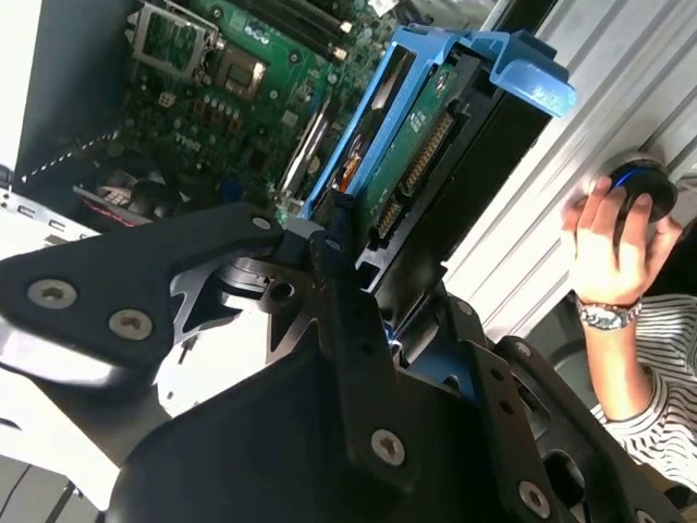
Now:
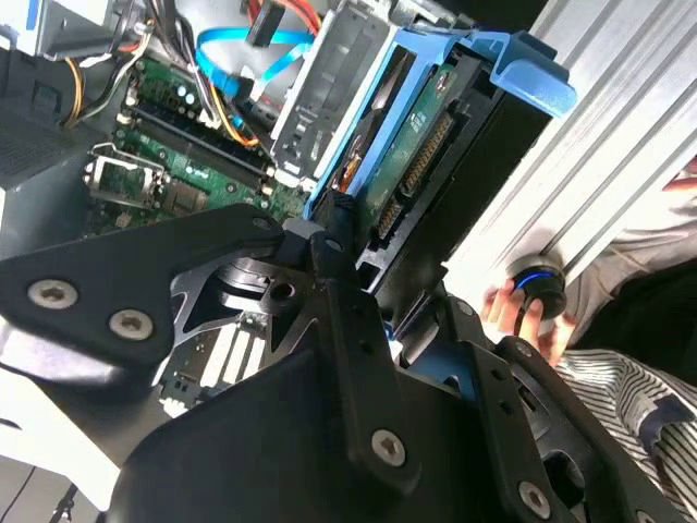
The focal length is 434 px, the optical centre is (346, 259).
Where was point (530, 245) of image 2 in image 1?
[628, 139]
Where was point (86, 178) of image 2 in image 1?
[129, 32]
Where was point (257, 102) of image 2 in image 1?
out of view
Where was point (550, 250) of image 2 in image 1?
[651, 145]
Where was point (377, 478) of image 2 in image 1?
on the gripper
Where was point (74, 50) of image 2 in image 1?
out of view
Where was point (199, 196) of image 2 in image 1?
[257, 68]
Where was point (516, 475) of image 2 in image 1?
on the gripper
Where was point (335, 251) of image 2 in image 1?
on the gripper
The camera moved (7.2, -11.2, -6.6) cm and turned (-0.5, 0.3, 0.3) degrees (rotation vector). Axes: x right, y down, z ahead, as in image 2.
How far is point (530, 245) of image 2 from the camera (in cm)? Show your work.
Match in image 1: (628, 139)
Lens distortion: small
Without the rotation = (628, 139) rotated by (0.5, -0.3, -0.3) degrees = (625, 134)
Disparity in y = 134 - 245 = -111 px
Pixels from centre = 134 - 259 = -125 px
Depth = (focal length · move down - pixels from centre · move ahead) / disparity = (434 · (-11.2) - (-125) · (-6.6)) / (-111) = (-4860.8 - 825) / (-111) = -5685.8 / (-111) = 51.2 cm
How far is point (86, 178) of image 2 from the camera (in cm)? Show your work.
Match in image 1: (129, 32)
Lens distortion: small
Without the rotation = (129, 32) rotated by (0.5, -0.3, -0.3) degrees = (124, 28)
Disparity in y = 28 - 178 = -150 px
Pixels from centre = 28 - 259 = -231 px
Depth = (focal length · move down - pixels from centre · move ahead) / disparity = (434 · (-11.2) - (-231) · (-6.6)) / (-150) = (-4860.8 - 1524.6) / (-150) = -6385.4 / (-150) = 42.6 cm
